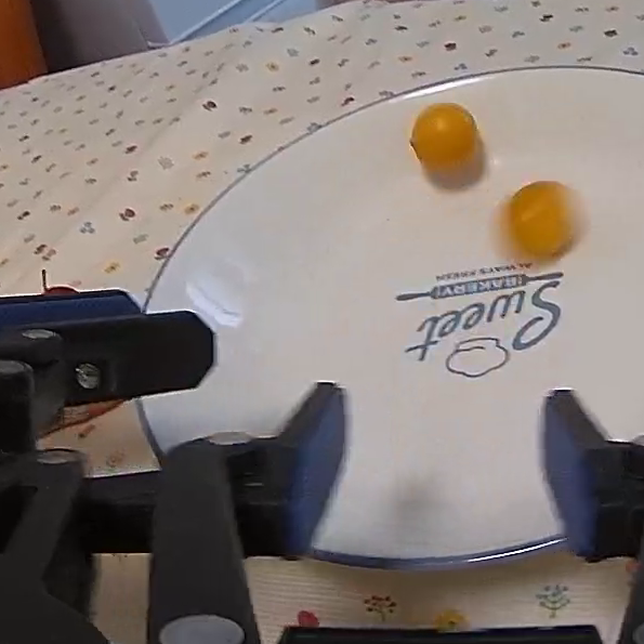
(1) The small orange fruit at pixel (x=445, y=134) narrower than 0.01 meters?
a: Yes
b: No
Solution: b: No
(2) Which way across the photo must the small orange fruit at pixel (x=445, y=134) be dragged so that it reaches the white plate at pixel (x=337, y=265)? Choose right or left.
a: left
b: right
Solution: a: left
(3) Which direction in the image, down or up, should the white plate at pixel (x=337, y=265) be moved toward the small orange fruit at pixel (x=445, y=134)?
a: up
b: down
Solution: a: up
